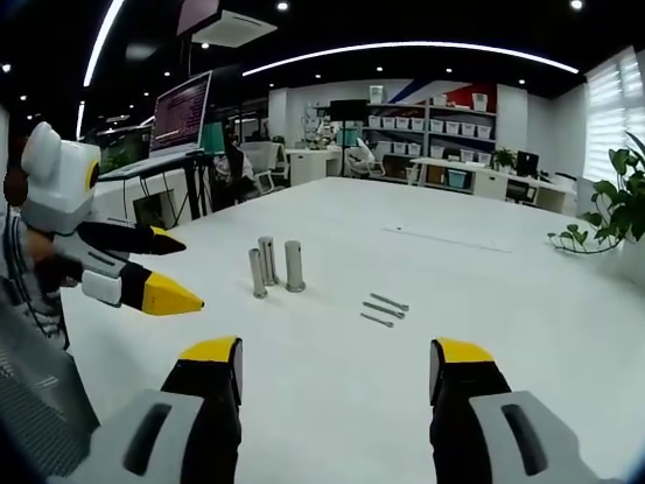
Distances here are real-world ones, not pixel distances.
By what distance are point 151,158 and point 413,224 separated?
2.944ft

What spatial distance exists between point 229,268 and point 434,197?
772 millimetres

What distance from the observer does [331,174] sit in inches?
159.42

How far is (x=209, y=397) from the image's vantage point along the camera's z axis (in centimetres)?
8.5

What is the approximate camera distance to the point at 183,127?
23.93 inches

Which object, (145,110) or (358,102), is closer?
(358,102)

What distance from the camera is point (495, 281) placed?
1.038ft

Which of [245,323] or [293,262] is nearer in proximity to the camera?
[245,323]

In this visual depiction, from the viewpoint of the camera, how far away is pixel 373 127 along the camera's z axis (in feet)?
16.500

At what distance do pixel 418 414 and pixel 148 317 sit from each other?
0.308 meters

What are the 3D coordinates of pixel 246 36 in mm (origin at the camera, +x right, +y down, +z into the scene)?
(-1075, -2868, 2449)

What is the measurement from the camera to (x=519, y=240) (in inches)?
18.14

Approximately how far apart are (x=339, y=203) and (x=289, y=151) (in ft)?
11.347

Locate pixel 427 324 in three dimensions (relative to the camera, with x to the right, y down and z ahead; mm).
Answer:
(117, 94, 249)

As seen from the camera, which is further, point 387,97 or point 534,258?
point 387,97

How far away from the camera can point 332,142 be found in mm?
4462

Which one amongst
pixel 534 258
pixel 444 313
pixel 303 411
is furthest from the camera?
pixel 534 258

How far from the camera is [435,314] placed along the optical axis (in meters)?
0.264

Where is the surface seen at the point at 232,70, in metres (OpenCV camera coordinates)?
(-0.719, -1.354, 1.520)

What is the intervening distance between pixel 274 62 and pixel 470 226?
4.988m

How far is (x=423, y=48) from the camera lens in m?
3.372

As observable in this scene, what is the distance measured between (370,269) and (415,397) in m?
0.219

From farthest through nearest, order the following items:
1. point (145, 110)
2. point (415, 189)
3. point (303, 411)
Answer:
point (145, 110)
point (415, 189)
point (303, 411)
